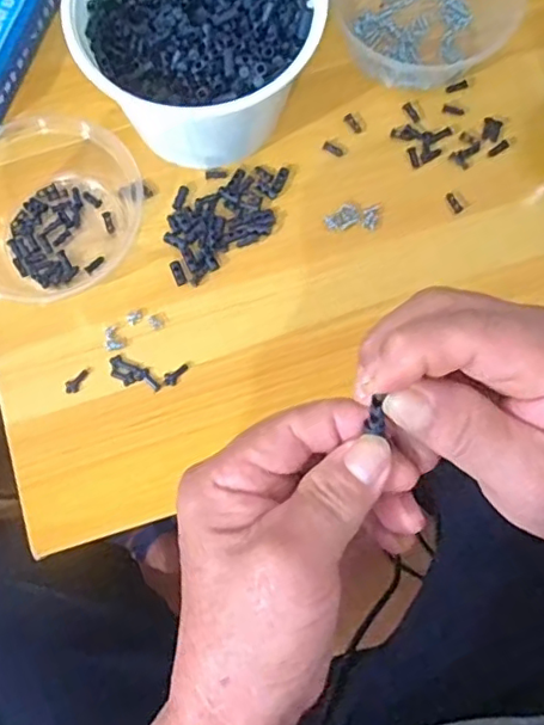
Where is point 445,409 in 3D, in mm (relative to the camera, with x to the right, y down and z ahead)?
(60, 16, 239)

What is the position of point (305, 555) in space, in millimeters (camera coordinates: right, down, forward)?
(11, 65, 232)

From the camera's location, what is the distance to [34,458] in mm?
464

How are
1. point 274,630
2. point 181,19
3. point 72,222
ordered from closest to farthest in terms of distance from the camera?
point 274,630 → point 181,19 → point 72,222

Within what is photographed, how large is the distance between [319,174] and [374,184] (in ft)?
0.14

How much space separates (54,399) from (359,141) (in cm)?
30.0

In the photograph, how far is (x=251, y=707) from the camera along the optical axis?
0.23 meters

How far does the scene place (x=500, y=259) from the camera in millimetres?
506

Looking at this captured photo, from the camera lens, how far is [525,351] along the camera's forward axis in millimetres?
227

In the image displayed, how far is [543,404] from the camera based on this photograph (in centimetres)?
23.5

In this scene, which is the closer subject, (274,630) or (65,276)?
(274,630)

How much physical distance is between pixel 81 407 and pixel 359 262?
8.98 inches

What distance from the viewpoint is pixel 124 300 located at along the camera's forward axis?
19.15 inches

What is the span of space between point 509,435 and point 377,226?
0.29 metres

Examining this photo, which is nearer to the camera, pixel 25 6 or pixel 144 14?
pixel 144 14

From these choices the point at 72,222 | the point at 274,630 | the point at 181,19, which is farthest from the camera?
the point at 72,222

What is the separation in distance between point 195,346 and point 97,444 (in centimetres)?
9.7

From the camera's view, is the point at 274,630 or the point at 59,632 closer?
the point at 274,630

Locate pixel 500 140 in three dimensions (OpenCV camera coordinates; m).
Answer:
(0.172, -0.168, 0.509)

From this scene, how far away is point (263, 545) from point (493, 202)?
0.37m

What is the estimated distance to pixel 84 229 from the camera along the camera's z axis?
49.5cm

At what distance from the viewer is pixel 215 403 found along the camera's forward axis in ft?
1.55

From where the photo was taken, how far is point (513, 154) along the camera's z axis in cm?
50.9
